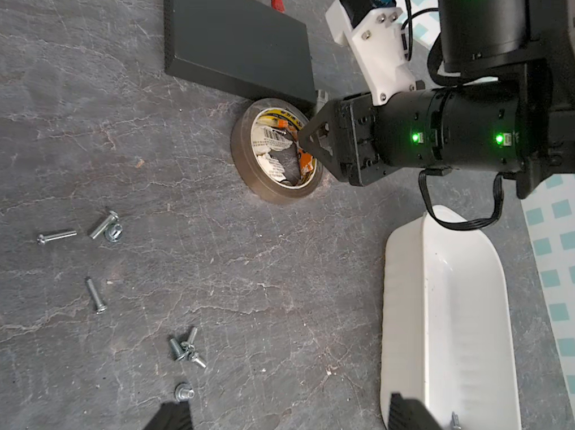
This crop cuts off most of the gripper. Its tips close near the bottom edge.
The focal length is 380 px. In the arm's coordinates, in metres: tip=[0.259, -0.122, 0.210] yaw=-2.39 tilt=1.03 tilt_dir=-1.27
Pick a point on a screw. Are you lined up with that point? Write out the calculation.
Screw: at (185, 391)
Spot straight below the gripper: (106, 403)
Offset right in the image ≈ 0.052 m
Offset up in the image ≈ 0.006 m
Image right, in the arm's axes = (cos(yaw), sin(yaw)) = (cos(-2.39), sin(-2.39)) = (-0.731, -0.683)
Image up, in the arm's axes = (-sin(yaw), cos(yaw)) = (0.683, -0.731)
Move = offset right × image right + offset up × image up = 0.052 × (-0.731, -0.683) + 0.006 × (0.683, -0.731) = (-0.034, -0.040) m
Target = tip + move = (0.259, -0.122) + (-0.034, -0.040) = (0.225, -0.162) m
Length of the move = √((-0.034)² + (-0.040)²) = 0.052 m
Lined up (within 0.02 m)? 0.052 ≥ 0.02, so no
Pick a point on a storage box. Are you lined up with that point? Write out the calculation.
Storage box: at (453, 329)
Spot straight below the gripper: (106, 403)
Offset right in the image ≈ 0.397 m
Offset up in the image ≈ 0.069 m
Image right, in the arm's axes = (cos(yaw), sin(yaw)) = (cos(-2.39), sin(-2.39)) = (-0.731, -0.683)
Image up, in the arm's axes = (-sin(yaw), cos(yaw)) = (0.683, -0.731)
Move = offset right × image right + offset up × image up = 0.397 × (-0.731, -0.683) + 0.069 × (0.683, -0.731) = (-0.243, -0.322) m
Target = tip + move = (0.259, -0.122) + (-0.243, -0.322) = (0.016, -0.444) m
Length of the move = √((-0.243)² + (-0.322)²) = 0.403 m
Lined up (within 0.02 m)? 0.403 ≥ 0.02, so no
